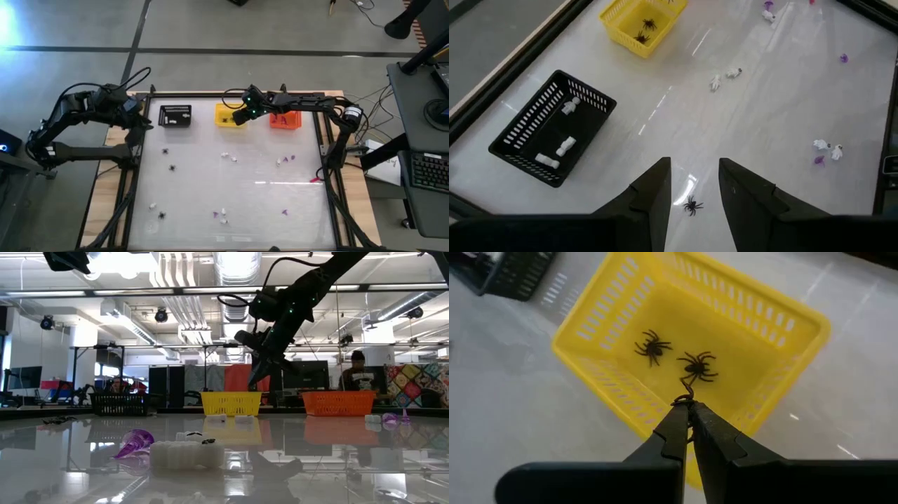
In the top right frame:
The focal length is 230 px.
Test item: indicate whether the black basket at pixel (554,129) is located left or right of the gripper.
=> Left
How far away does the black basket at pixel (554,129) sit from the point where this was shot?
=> 14.9 inches
